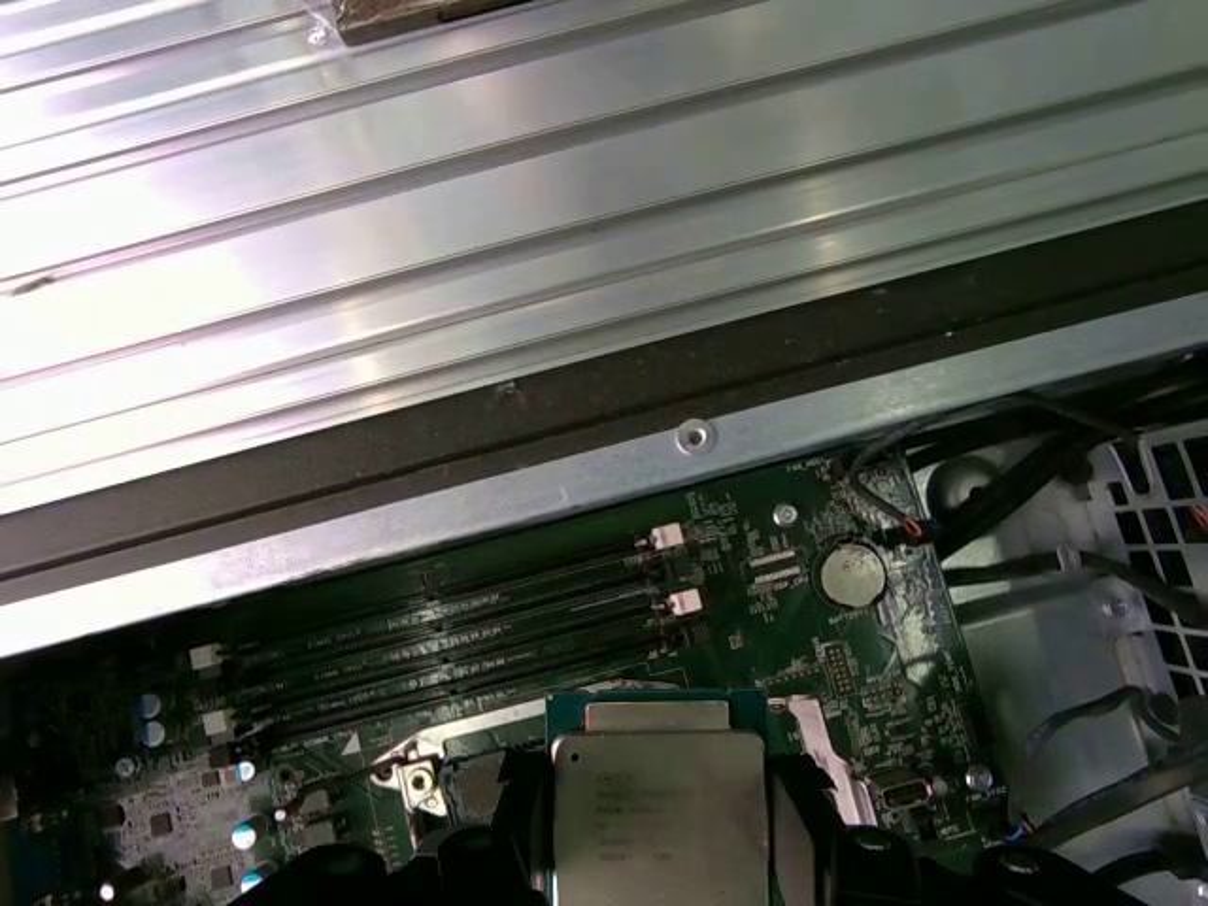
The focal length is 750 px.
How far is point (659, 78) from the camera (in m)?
0.286
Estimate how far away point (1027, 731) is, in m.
0.245
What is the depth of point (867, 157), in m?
0.281
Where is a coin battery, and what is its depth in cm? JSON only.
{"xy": [850, 574], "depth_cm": 23.5}
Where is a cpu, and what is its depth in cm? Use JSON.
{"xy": [654, 793], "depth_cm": 14.8}
